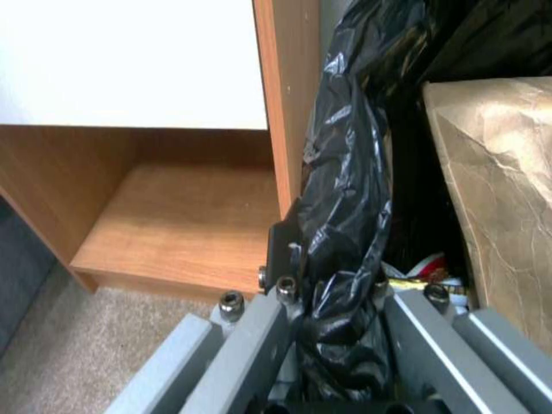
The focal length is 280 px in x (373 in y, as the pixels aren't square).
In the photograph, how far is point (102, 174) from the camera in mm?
494

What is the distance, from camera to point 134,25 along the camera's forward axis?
19.9 centimetres

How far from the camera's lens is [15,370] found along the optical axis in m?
0.438

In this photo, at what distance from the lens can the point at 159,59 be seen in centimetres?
21.1

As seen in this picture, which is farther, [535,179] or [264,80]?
[264,80]

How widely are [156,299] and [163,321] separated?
0.039 meters

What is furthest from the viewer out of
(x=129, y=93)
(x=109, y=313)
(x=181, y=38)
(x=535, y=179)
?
(x=109, y=313)

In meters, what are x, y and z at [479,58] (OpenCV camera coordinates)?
(0.119, -0.066, 0.160)

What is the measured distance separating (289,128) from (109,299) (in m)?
0.425

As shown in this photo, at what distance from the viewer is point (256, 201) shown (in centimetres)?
47.9

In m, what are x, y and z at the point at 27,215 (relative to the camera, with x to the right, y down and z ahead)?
(-0.340, 0.006, 0.380)

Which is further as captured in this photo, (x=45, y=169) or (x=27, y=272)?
(x=27, y=272)

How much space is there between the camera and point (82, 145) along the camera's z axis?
1.490 feet

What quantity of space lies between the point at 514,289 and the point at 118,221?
0.526 metres

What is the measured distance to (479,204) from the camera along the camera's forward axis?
0.545 feet

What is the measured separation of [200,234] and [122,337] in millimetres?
177

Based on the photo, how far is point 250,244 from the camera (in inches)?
17.09

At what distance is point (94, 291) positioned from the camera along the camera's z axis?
495 millimetres

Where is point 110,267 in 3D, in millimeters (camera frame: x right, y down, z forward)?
(-259, 69, 438)

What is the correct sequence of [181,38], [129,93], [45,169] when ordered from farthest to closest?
[45,169]
[129,93]
[181,38]

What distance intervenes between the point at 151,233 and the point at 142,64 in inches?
11.52

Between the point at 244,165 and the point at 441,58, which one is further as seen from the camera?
the point at 244,165

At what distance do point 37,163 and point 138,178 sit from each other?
0.166m
